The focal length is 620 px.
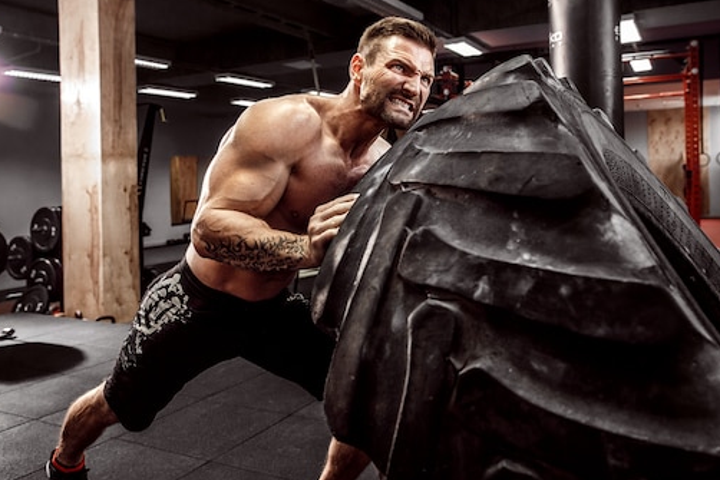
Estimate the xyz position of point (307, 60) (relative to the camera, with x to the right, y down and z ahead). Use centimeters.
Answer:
(-70, -240, 827)

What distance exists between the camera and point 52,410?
286 cm

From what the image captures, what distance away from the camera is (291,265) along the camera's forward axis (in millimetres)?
1142

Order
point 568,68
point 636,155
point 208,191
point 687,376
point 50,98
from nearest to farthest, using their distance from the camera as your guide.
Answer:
point 687,376, point 636,155, point 208,191, point 568,68, point 50,98

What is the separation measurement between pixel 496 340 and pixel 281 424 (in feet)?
7.63

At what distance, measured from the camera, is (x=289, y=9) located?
272 inches

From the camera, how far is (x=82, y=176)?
462 centimetres

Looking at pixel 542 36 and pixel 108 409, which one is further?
pixel 542 36

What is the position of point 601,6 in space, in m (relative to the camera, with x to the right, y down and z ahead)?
(0.77, -0.74, 1.92)

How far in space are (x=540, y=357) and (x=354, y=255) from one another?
210 millimetres

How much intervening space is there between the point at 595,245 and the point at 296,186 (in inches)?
43.8

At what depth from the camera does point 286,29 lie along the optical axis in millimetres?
7241

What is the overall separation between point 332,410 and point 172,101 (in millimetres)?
12640

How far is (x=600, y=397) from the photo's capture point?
0.40 m

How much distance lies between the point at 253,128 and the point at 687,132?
5461 mm

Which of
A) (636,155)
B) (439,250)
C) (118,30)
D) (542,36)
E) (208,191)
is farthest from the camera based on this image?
(542,36)

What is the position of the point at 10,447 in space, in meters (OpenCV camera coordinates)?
(-1.33, 0.79, 2.44)

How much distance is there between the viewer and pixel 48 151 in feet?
32.6

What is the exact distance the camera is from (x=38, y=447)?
2435 millimetres

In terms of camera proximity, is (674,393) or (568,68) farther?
(568,68)

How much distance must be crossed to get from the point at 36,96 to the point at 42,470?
9.06m

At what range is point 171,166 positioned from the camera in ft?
41.0

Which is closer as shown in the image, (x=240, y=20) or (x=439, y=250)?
(x=439, y=250)
